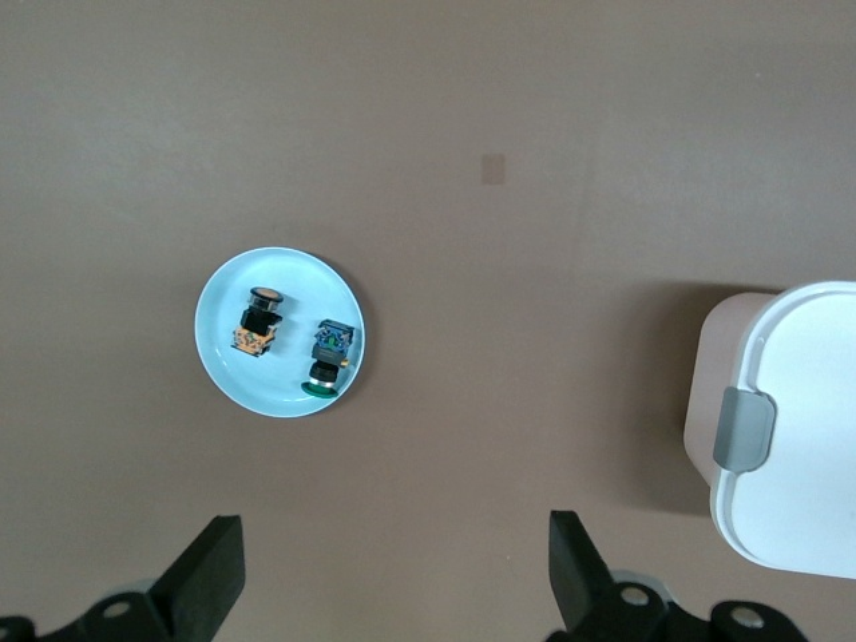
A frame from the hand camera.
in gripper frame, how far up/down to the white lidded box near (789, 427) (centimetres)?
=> 3.4 down
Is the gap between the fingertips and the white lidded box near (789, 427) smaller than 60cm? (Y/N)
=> Y
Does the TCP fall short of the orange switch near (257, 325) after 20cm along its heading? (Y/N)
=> Y
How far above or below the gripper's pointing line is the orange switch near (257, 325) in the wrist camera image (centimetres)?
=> 3.0 up
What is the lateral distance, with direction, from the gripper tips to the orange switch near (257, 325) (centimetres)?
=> 17.1 to the left
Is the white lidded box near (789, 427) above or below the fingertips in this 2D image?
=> above
